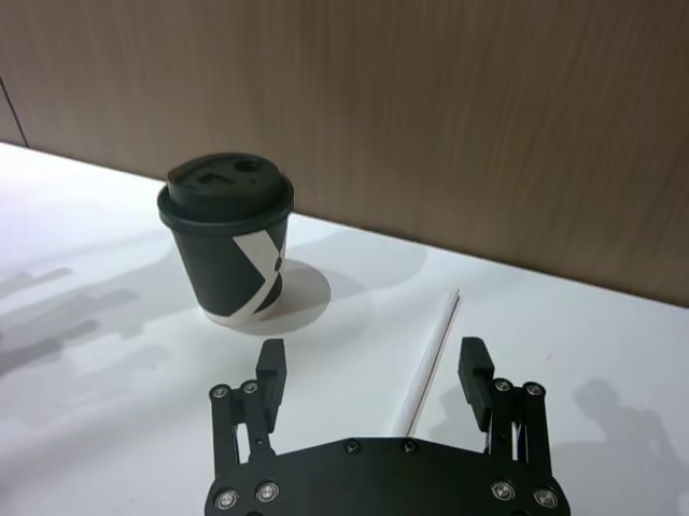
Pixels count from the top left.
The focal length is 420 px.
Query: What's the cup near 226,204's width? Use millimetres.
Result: Around 79 millimetres across.
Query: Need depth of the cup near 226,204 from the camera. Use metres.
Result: The camera is 0.254 metres from the cup near 226,204.
